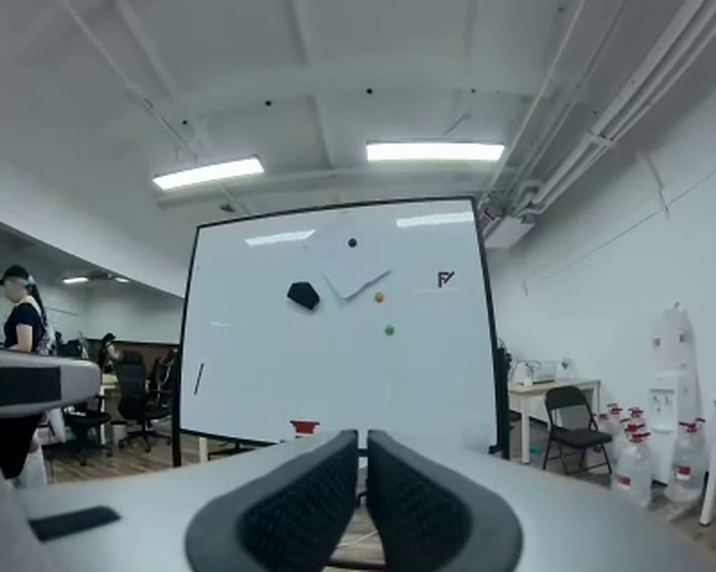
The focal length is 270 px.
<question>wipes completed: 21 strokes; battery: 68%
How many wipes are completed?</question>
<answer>21 strokes</answer>
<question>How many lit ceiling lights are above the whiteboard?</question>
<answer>There are two lit ceiling lights above the whiteboard.</answer>
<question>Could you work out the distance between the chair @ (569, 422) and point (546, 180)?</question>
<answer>9.3 feet</answer>
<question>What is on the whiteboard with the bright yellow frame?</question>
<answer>The whiteboard's frame is black, not yellow; it holds paper and magnets.</answer>
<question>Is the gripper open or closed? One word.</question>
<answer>Closed</answer>
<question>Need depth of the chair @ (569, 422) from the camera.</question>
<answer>8.2 feet</answer>
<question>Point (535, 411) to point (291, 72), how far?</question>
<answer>17.3 feet</answer>
